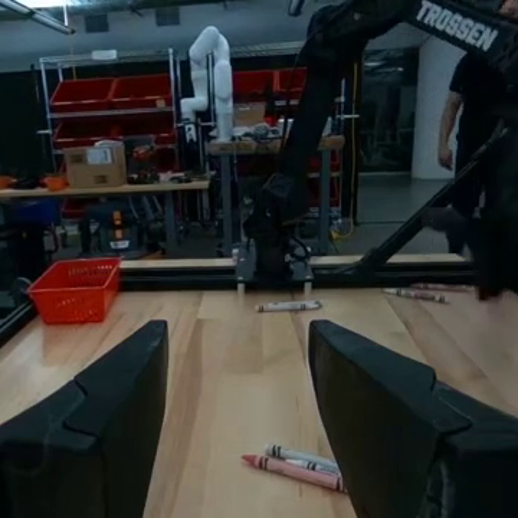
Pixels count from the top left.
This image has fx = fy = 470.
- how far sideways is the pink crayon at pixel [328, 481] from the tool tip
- 81 millimeters to the right
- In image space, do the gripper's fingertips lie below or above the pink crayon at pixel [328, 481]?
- above
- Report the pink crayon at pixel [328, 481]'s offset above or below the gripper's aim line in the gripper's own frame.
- 219 millimeters down
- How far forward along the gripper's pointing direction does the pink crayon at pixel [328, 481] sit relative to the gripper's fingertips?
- 176 millimeters
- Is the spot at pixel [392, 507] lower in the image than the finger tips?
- yes
